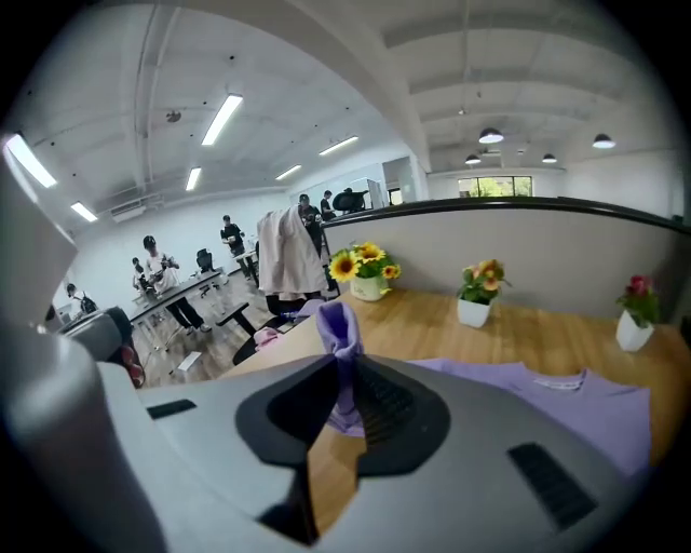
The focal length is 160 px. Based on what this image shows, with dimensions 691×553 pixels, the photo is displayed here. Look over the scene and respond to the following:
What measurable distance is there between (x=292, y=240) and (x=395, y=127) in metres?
2.439

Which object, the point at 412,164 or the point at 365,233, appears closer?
the point at 365,233

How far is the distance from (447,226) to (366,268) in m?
0.269

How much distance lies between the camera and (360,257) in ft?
1.471

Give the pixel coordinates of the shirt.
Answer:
(572, 403)

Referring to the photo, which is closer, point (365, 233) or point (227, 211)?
point (365, 233)

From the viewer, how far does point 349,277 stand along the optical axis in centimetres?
46.2

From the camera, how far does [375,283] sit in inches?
18.84

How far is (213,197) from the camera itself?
12.549 feet

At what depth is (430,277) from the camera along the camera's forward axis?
0.491m

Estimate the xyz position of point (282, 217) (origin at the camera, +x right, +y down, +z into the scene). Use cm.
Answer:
(-37.1, -33.4, 90.8)

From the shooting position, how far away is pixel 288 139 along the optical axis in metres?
3.537

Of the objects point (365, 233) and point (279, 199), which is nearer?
point (365, 233)

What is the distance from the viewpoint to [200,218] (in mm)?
3581

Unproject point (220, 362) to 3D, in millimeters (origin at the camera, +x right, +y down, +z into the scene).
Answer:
(-1265, 912, 1301)

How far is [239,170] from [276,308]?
5298 mm

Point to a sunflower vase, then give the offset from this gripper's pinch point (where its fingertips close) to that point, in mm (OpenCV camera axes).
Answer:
(363, 266), offset (60, -73, 347)

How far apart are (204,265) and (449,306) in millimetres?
4593

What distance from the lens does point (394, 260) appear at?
54.0cm
